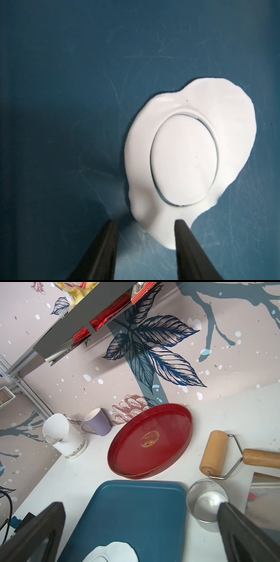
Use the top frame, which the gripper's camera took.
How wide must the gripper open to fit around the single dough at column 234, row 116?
13.5 cm
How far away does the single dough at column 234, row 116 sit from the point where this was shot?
14.1 cm
